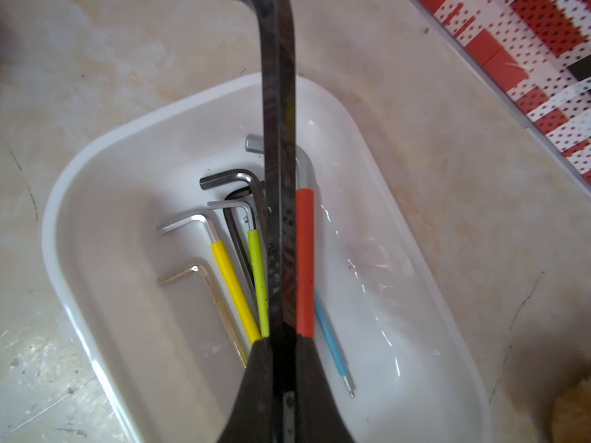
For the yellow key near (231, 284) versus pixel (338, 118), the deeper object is the yellow key near (231, 284).
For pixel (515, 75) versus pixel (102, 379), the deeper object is pixel (515, 75).
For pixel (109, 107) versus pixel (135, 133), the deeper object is pixel (109, 107).
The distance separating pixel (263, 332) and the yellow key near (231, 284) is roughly 0.040 meters.
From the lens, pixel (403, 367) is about 0.200 meters away.
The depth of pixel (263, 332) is 0.178 meters.
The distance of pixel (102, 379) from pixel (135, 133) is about 0.106 meters.
